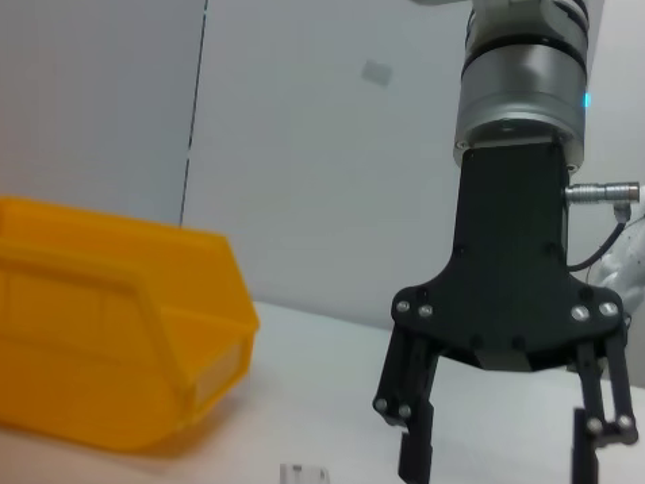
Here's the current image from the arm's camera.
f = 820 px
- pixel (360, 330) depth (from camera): 85.1 cm
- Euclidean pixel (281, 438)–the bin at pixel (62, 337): 16.5 cm
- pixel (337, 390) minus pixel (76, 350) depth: 18.4 cm
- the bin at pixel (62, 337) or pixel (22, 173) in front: The bin at pixel (62, 337)
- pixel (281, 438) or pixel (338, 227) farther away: Pixel (338, 227)
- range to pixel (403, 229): 86.2 cm
